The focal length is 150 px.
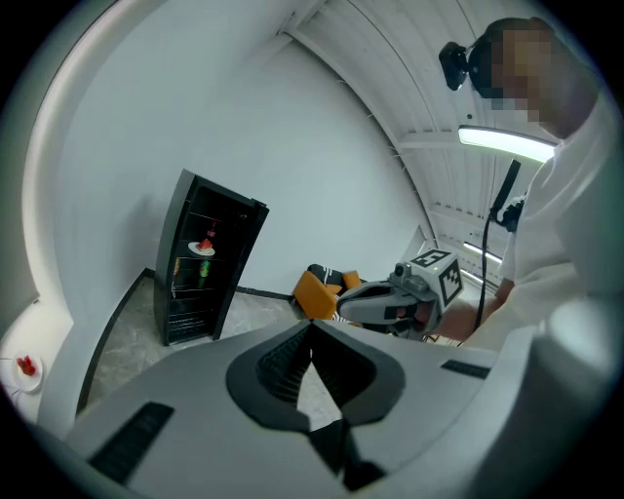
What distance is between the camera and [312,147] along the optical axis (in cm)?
126.0

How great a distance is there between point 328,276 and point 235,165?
5.505 feet

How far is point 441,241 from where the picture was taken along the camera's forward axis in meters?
3.32

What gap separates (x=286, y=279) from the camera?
5.855 ft

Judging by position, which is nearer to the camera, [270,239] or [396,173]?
[270,239]

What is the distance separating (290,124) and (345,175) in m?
0.81

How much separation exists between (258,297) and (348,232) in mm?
1427

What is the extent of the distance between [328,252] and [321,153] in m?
1.18

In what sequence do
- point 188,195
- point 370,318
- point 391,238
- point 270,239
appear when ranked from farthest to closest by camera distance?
point 391,238
point 270,239
point 188,195
point 370,318

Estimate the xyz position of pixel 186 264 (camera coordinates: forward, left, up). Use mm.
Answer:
(763, 789, -102)

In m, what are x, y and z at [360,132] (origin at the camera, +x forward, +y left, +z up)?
(1.392, -0.562, 1.350)

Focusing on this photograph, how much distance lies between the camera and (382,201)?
2006 mm

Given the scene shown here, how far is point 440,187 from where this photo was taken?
2078 millimetres

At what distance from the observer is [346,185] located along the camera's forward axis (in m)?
1.62

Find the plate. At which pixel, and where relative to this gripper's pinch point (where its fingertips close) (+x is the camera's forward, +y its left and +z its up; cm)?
[193, 248], offset (56.7, 65.2, 5.6)

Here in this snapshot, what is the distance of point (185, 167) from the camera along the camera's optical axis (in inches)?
33.61

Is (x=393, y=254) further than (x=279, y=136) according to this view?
Yes

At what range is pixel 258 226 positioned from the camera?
0.78 m
